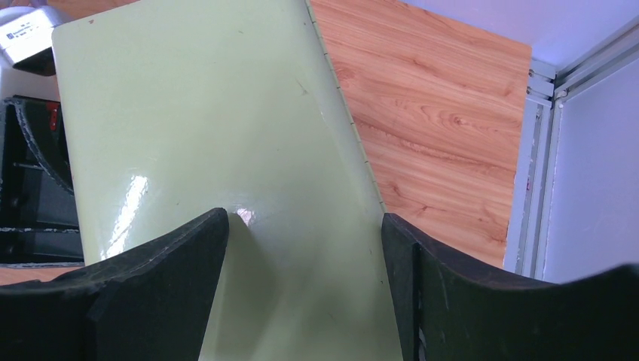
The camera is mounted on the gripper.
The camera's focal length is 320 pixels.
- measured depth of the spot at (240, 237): 15.4 cm
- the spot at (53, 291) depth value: 5.3 cm
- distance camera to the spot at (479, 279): 7.0 cm
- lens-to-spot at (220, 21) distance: 17.8 cm
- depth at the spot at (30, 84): 20.9 cm
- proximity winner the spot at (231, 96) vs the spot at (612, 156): the spot at (231, 96)
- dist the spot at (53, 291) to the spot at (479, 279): 8.1 cm
